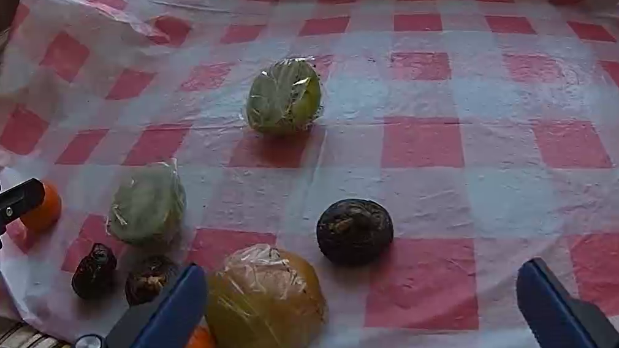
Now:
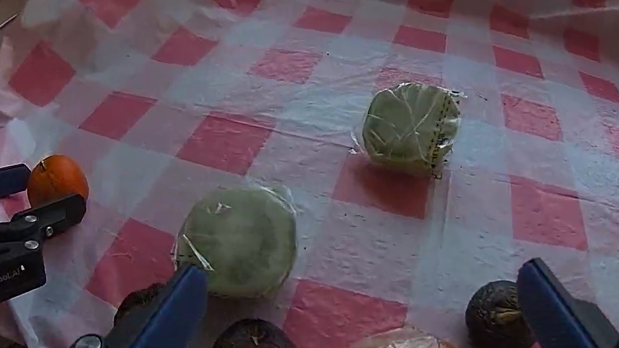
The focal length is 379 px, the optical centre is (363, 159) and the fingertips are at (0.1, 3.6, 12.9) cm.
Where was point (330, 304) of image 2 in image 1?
[218, 242]
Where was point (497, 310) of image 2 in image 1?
[335, 222]
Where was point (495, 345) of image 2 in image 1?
[337, 253]
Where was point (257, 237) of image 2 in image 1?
[153, 195]
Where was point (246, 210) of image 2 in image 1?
[148, 180]
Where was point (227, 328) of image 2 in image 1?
[138, 263]
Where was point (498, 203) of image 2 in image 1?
[370, 142]
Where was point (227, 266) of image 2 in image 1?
[134, 219]
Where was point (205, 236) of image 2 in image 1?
[124, 205]
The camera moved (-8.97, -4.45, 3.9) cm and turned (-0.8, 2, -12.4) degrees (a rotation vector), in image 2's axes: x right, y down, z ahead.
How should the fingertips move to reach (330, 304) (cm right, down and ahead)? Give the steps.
Same point in image 1: (218, 242)
Lens distortion: too large to triangulate
Depth ≈ 17.6 cm
Right of the camera ≈ -1.6 cm
Down from the camera ≈ 7.2 cm
From the fingertips = (right, down, depth) - fingertips = (-1.6, 7.2, 17.6) - (0.1, 3.6, 12.9) = (-1.7, 3.6, 4.7) cm
Between the fingers? no
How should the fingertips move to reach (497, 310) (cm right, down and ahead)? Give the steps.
Same point in image 1: (335, 222)
Lens distortion: too large to triangulate
Depth ≈ 15.7 cm
Right of the camera ≈ 6.2 cm
Down from the camera ≈ 7.0 cm
From the fingertips = (right, down, depth) - fingertips = (6.2, 7.0, 15.7) - (0.1, 3.6, 12.9) = (6.1, 3.4, 2.8) cm
Between the fingers? no
